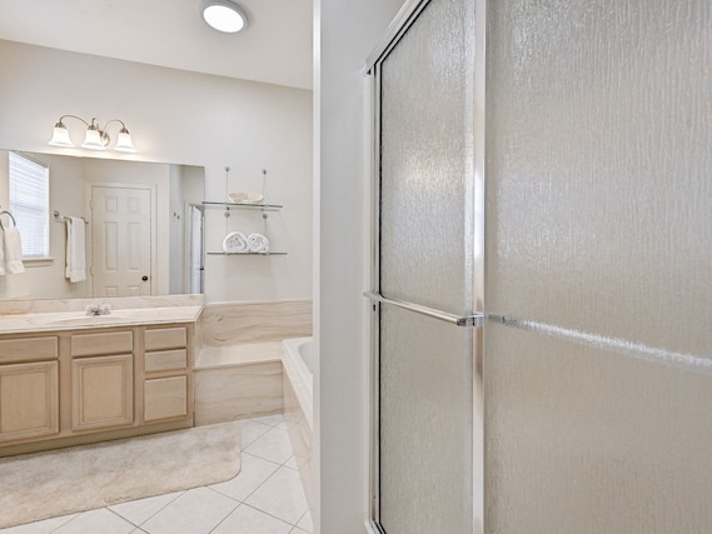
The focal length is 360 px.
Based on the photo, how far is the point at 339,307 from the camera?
1408 millimetres

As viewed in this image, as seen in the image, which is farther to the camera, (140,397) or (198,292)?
(198,292)

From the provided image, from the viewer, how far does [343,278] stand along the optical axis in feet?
4.62

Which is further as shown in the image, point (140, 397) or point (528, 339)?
point (140, 397)

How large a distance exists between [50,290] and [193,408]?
1372 millimetres

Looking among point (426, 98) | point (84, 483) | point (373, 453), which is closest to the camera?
point (426, 98)

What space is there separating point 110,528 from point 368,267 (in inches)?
66.5

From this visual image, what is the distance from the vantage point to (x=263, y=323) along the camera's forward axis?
3.15 m

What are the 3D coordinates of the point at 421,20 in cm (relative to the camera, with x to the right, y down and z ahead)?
(20, -75, 108)

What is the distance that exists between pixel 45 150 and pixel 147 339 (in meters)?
1.62

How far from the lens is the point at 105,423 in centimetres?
231

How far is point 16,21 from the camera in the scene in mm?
2333

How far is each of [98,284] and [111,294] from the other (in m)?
0.12

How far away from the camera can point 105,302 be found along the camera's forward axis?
9.05 feet

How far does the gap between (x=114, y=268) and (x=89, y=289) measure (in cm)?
23

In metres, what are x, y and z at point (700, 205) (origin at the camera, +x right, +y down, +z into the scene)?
(0.43, -0.08, 0.44)

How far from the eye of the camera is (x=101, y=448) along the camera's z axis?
2311mm

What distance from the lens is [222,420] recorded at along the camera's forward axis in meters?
2.65

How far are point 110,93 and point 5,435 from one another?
2420 mm

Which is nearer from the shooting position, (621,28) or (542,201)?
(621,28)

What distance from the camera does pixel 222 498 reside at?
72.4 inches

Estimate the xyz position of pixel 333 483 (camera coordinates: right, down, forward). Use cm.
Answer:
(-9, 84, 138)

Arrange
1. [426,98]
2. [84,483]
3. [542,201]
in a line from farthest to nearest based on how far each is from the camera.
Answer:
1. [84,483]
2. [426,98]
3. [542,201]
